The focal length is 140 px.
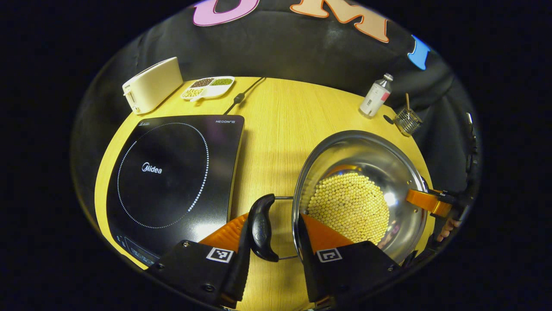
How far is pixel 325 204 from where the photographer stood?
193 millimetres

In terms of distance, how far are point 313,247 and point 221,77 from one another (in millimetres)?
527

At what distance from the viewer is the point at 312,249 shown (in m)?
0.072

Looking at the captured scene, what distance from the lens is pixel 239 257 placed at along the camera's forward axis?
0.215ft

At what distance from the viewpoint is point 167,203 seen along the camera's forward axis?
4.87 inches

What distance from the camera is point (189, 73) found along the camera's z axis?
35.9 centimetres

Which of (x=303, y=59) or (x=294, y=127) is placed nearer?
(x=294, y=127)

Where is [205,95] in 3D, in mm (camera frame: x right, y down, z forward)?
(-193, -196, 306)

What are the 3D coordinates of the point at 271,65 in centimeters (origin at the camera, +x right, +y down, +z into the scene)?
(-1.5, -35.6, 36.4)

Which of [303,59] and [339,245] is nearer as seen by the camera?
[339,245]

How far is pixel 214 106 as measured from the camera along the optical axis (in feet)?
0.972

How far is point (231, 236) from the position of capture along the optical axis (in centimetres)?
9.1

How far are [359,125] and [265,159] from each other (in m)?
0.287

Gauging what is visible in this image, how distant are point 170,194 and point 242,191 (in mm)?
106

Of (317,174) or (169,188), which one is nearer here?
(169,188)

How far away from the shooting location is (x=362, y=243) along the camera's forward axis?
63 mm

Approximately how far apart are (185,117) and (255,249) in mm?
254

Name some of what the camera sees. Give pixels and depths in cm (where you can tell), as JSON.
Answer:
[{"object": "cream toaster", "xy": [151, 84]}, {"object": "black induction cooktop", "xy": [172, 168], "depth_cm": 14.9}, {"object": "bottle", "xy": [375, 95], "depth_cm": 27.4}, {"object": "steel pot", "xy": [366, 151], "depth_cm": 20.0}, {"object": "wire holder", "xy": [407, 120]}]
